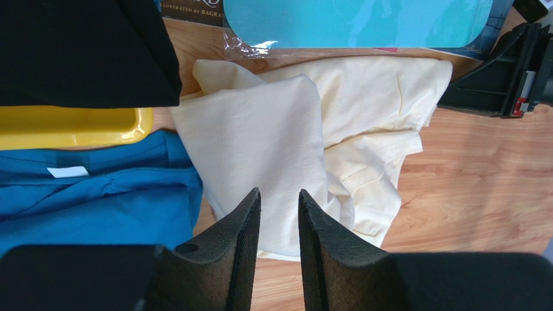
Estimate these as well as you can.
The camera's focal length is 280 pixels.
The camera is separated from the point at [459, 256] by 33 millimeters.
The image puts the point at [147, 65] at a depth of 159 millimeters.
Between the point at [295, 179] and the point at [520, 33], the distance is 298 millimeters.
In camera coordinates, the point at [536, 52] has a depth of 307 millimeters.
